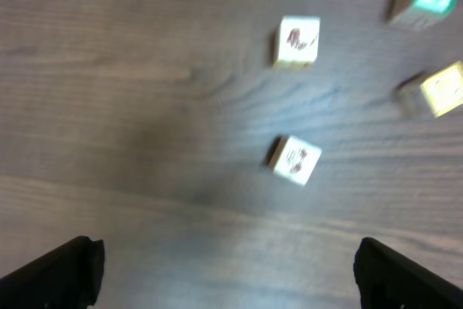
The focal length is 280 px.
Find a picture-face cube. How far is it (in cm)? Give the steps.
Position in the image: (441, 90)
Edge pixels: (429, 75), (447, 111)
Size in pixels = √((447 − 429)² + (111 − 75)²) = 40 px
Real size ≈ 3.2 cm
Distance = focal length × real size ÷ size in pixels = 280 × 3.2 ÷ 40 = 22.4 cm
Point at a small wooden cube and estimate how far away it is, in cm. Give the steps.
Position in the image: (297, 154)
Edge pixels: (285, 177), (303, 141)
Size in pixels = √((303 − 285)² + (177 − 141)²) = 40 px
Real size ≈ 3.2 cm
Distance = focal length × real size ÷ size in pixels = 280 × 3.2 ÷ 40 = 22.4 cm
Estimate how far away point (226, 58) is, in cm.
24.9
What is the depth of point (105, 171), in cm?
26.2
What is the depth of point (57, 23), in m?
0.25
